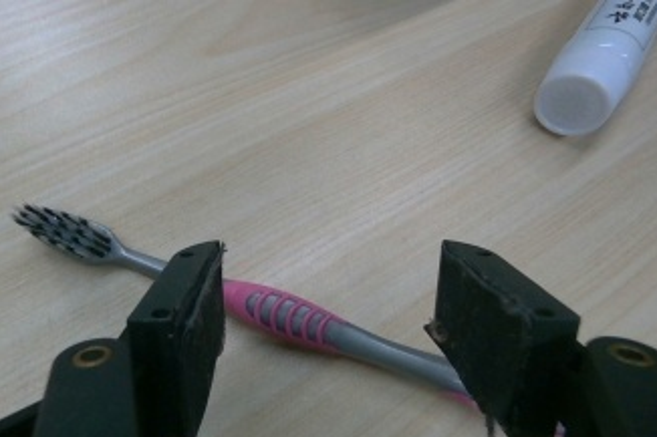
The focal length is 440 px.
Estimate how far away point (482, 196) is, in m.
0.165
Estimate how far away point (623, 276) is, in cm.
15.4
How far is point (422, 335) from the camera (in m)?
0.140
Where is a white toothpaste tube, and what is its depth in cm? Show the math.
Pixel: (591, 75)
Endpoints: (568, 40), (634, 79)
Apparent size = sqrt((634 - 568)^2 + (79 - 40)^2) = 77 px
Physical size: about 2.8 cm
Distance = focal length * physical size / apparent size = 440 * 2.8 / 77 = 16.0 cm
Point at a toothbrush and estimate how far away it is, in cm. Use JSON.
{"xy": [271, 309], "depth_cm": 12.9}
